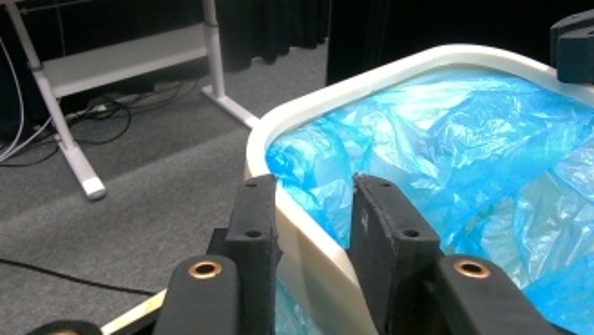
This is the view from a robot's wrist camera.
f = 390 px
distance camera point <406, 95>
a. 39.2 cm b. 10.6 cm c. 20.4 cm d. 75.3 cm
c
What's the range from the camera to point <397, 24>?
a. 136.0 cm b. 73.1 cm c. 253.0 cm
a
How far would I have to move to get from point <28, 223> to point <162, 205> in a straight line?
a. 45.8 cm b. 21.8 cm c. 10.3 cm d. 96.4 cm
a
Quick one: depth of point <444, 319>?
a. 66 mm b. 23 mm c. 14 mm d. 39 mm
a
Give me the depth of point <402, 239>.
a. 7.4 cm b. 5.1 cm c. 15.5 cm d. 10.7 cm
a
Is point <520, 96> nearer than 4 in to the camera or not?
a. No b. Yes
a
